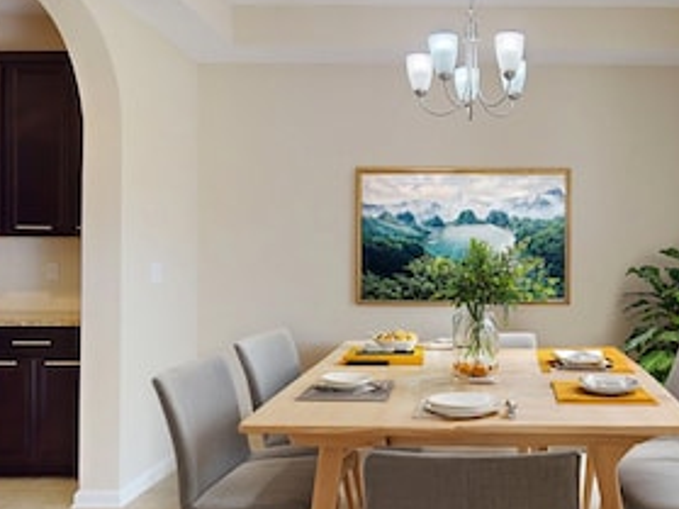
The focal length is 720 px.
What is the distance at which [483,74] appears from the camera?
4.60 meters

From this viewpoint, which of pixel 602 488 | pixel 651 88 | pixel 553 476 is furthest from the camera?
pixel 651 88

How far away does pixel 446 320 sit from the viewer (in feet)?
15.2

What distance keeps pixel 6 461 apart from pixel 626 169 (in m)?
3.97

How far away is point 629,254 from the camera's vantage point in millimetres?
4392

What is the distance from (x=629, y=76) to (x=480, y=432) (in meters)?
3.29

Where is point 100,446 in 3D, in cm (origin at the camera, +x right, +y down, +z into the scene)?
(-115, 96, 383)

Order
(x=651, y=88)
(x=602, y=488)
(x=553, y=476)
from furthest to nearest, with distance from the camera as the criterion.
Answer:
(x=651, y=88) > (x=602, y=488) > (x=553, y=476)

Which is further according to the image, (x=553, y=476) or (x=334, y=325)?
(x=334, y=325)

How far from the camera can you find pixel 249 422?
208 centimetres

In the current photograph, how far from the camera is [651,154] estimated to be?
4.37 meters

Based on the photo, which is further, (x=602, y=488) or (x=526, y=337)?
(x=526, y=337)

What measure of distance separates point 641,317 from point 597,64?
1.63 metres

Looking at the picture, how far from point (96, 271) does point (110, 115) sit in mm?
773

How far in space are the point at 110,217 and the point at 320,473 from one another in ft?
7.21

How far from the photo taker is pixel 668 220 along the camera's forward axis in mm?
4345

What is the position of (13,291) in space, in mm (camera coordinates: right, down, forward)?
(-1855, 227, 4650)

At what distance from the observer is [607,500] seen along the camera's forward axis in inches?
76.9

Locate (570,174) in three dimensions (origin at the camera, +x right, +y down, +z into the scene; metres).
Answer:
(1.48, -0.51, 4.45)

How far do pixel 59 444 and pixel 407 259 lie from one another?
7.26 feet

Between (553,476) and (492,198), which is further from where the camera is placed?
(492,198)

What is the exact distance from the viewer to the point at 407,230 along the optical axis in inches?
183

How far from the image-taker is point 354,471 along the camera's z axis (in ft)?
10.3
